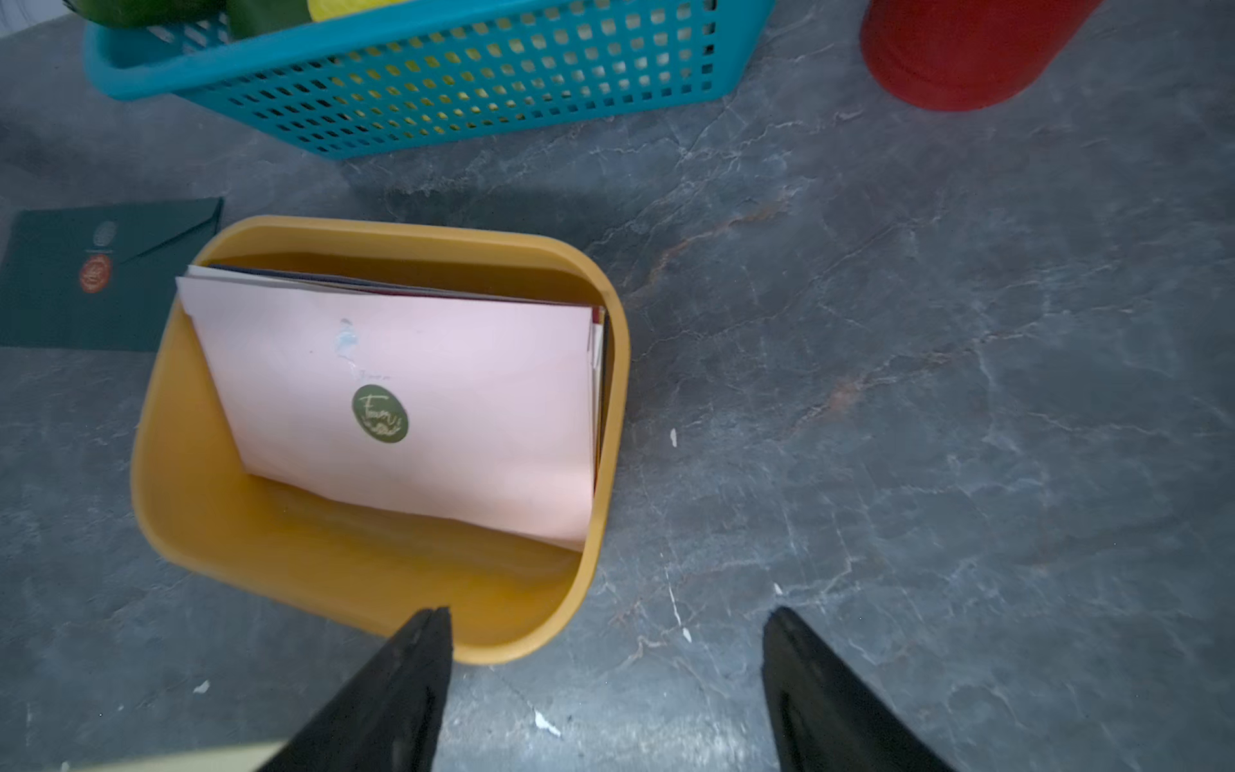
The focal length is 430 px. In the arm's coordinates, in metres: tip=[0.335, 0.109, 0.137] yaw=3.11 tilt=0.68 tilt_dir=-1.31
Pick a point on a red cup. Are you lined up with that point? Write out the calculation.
Red cup: pixel (954, 55)
Going straight down, the gripper lands at: (666, 540)
Error right in the image ~ 0.137 m
Error up in the image ~ 0.209 m
Image right, in the arm's axes = (cos(yaw), sin(yaw)) = (cos(3.11), sin(3.11)) = (-1.000, 0.032)
Image up, in the arm's axes = (-sin(yaw), cos(yaw)) = (-0.032, -1.000)
Move = error right * image right + error up * image up = 0.137 * (-1.000, 0.032) + 0.209 * (-0.032, -1.000) = (-0.144, -0.205) m
New position = tip + move = (0.335, 0.109) + (-0.144, -0.205) = (0.191, -0.096) m
Distance to move = sqrt((-0.144)**2 + (-0.205)**2) = 0.251 m
Lined up (within 0.02 m)? 0.251 >= 0.02, so no
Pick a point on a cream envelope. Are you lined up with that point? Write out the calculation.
Cream envelope: pixel (396, 403)
Going straight down, the gripper lands at: (666, 540)
Error right in the image ~ -0.123 m
Error up in the image ~ 0.061 m
Image right, in the arm's axes = (cos(yaw), sin(yaw)) = (cos(3.11), sin(3.11)) = (-1.000, 0.032)
Image up, in the arm's axes = (-sin(yaw), cos(yaw)) = (-0.032, -1.000)
Move = error right * image right + error up * image up = -0.123 * (-1.000, 0.032) + 0.061 * (-0.032, -1.000) = (0.121, -0.065) m
New position = tip + move = (0.335, 0.109) + (0.121, -0.065) = (0.456, 0.044) m
Distance to move = sqrt(0.121**2 + (-0.065)**2) = 0.137 m
Lined up (within 0.02 m)? 0.137 >= 0.02, so no
